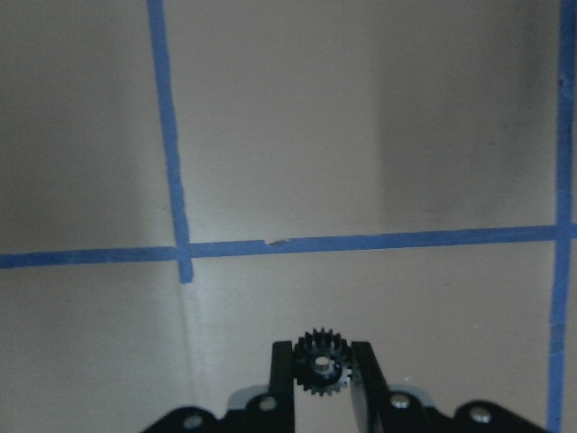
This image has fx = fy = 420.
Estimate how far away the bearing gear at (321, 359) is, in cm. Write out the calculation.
Real size ≈ 2.1 cm
Endpoints: (320, 330), (324, 392)
Size in pixels = √((324 - 320)² + (392 - 330)²) = 62 px
Distance = focal length · real size / size in pixels = 420 · 2.1 / 62 = 14.2 cm
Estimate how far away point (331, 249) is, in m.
0.275
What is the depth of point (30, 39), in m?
0.258
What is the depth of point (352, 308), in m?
0.282
